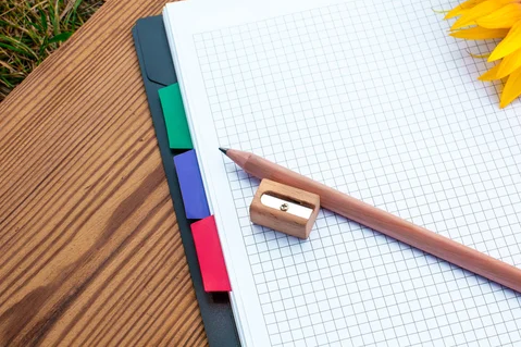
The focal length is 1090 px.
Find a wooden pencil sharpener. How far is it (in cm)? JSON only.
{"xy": [284, 209], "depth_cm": 38.9}
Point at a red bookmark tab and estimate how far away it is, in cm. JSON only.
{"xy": [210, 256], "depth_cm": 39.8}
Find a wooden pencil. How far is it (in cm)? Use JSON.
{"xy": [396, 226], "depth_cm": 39.6}
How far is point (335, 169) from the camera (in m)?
0.410
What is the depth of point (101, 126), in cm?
42.1
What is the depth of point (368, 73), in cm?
42.8
